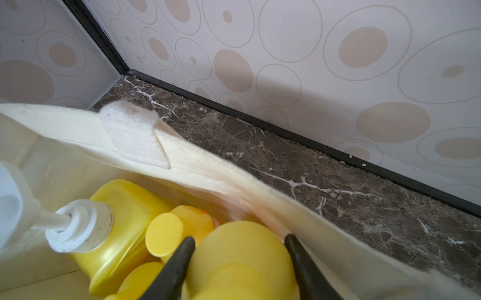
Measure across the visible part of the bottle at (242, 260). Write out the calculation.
Physical size: about 4.6 cm
Opposite edges: (190, 260), (291, 260)
Size in pixels = 291 - 190 = 101 px
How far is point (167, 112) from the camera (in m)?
0.478
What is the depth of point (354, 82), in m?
0.286
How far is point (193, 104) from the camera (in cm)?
48.7
